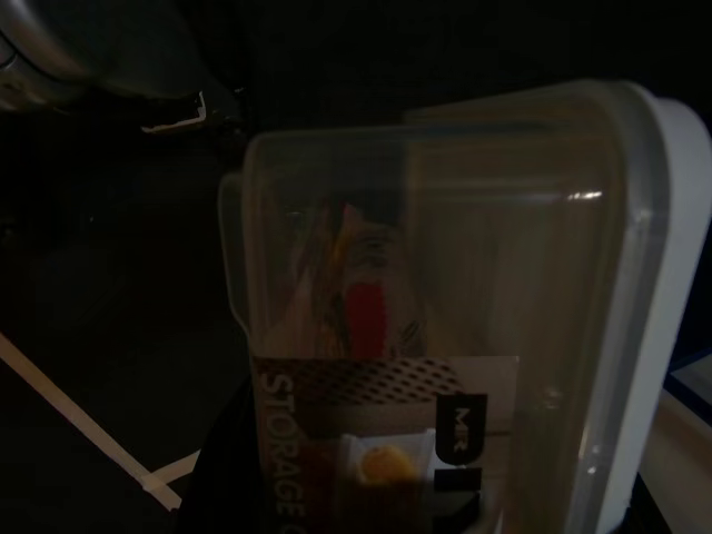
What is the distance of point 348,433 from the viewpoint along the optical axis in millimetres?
64

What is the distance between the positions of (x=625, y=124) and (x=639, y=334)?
38 mm

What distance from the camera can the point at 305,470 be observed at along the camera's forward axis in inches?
2.60

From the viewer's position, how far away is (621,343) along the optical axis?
3.17 inches

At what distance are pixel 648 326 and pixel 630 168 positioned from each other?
28 mm

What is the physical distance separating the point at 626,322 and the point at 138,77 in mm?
359

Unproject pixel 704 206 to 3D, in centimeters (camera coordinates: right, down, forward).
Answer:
(5.8, -0.9, 7.4)

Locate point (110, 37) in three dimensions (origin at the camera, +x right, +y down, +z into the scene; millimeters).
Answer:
(-162, -149, 295)

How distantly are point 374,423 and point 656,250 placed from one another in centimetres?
5.7

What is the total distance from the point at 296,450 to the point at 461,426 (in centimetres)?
2.4

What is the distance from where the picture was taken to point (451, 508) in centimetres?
6.5

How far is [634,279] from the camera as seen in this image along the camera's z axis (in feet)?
0.26

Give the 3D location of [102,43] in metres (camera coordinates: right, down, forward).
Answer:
(-0.163, -0.140, 0.287)

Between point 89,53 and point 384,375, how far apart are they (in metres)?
0.31

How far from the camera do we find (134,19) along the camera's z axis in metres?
0.32

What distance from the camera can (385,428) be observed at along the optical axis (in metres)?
0.06

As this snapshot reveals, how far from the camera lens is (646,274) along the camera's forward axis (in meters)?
0.08

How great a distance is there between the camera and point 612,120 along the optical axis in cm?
8.3
